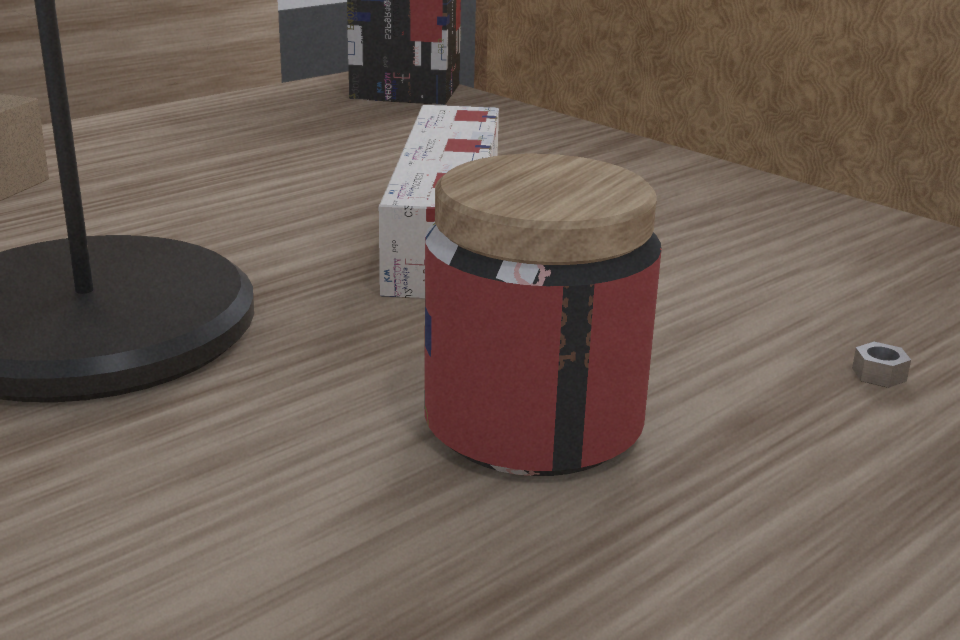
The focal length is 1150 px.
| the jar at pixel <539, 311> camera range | 369 millimetres |
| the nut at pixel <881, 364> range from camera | 465 millimetres |
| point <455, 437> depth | 402 millimetres |
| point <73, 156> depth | 465 millimetres |
